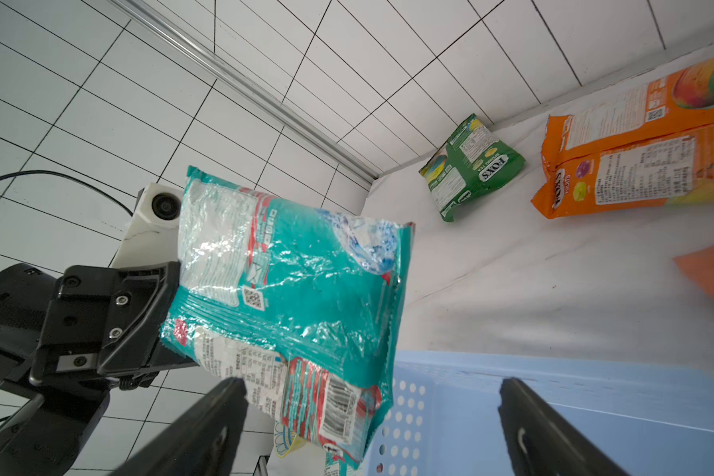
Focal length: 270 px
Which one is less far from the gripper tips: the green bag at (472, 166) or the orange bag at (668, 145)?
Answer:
The orange bag.
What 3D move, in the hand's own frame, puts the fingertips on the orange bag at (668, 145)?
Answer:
0.242 m to the right / 0.054 m up / 0.168 m forward.
